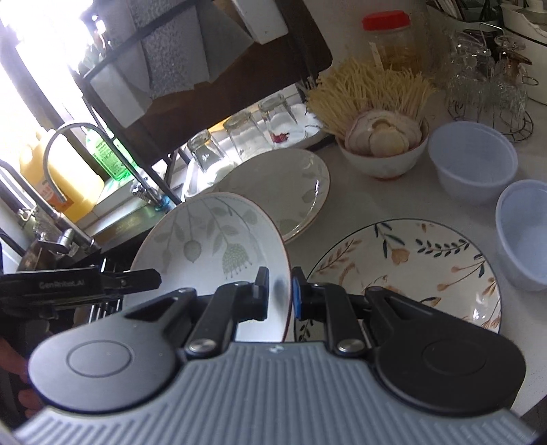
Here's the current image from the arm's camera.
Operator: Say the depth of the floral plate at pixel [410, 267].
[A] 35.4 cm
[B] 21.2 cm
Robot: B
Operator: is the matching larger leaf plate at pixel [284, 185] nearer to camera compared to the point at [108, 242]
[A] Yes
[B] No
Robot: A
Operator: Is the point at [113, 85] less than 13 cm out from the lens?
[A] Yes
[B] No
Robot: B
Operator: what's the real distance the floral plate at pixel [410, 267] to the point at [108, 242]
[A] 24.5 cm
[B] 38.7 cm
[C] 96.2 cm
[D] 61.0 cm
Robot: D
